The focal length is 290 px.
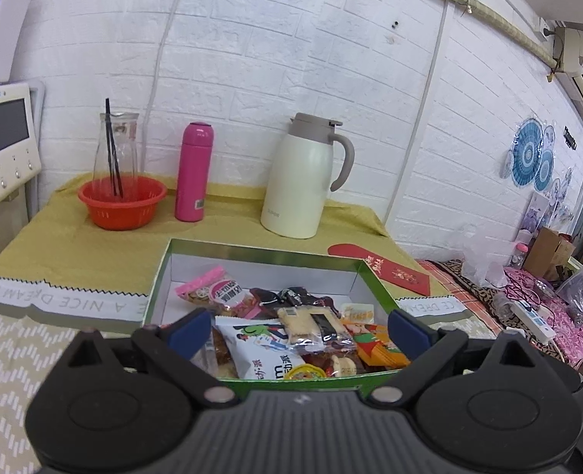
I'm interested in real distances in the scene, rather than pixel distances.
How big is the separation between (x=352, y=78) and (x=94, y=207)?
0.613 metres

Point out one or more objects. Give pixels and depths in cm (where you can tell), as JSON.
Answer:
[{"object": "glass carafe", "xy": [117, 148]}, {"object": "yellow-green cloth", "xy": [66, 248], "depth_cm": 35.7}, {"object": "red envelope", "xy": [384, 269]}, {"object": "green cardboard box", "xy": [163, 278]}, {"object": "cream thermos jug", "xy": [300, 179], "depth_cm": 56.1}, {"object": "snacks", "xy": [296, 332], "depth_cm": 27.1}]

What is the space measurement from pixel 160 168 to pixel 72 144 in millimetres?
236

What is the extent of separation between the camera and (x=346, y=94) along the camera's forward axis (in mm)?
612

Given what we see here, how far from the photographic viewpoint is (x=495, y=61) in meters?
0.645

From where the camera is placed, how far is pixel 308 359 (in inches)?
10.24

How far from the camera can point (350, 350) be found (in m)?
0.263

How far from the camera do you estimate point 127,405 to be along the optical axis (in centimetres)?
4.9

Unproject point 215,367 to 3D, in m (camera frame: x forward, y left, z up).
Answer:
(0.237, 0.071, -0.119)

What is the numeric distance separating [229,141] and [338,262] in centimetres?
37.3

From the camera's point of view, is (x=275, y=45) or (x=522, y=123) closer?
(x=275, y=45)

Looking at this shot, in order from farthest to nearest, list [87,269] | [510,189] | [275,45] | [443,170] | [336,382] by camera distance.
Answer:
1. [510,189]
2. [443,170]
3. [275,45]
4. [87,269]
5. [336,382]

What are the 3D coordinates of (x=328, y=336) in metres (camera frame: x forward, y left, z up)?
(0.267, -0.035, -0.098)

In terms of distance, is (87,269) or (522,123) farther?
(522,123)

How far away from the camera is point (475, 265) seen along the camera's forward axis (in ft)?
2.560

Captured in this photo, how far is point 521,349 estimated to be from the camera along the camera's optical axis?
6.6 cm

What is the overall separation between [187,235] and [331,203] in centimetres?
37.1

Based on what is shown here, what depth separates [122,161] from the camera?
436 millimetres
